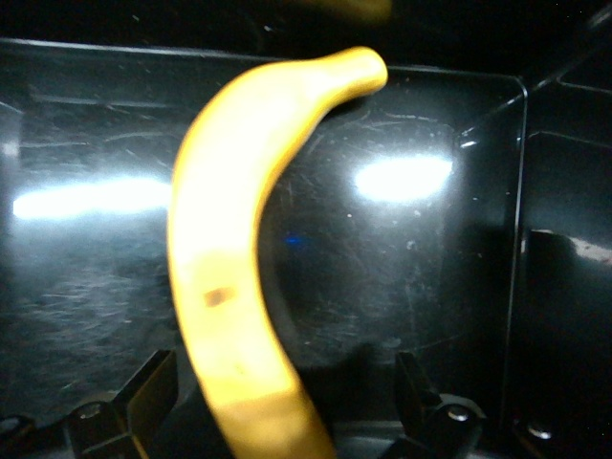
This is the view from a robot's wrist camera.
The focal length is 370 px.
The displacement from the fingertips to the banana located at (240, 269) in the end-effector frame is 0.014 m to the left, 0.052 m up and 0.028 m back.
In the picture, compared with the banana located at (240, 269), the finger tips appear lower.
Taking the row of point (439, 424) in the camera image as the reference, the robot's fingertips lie above it.
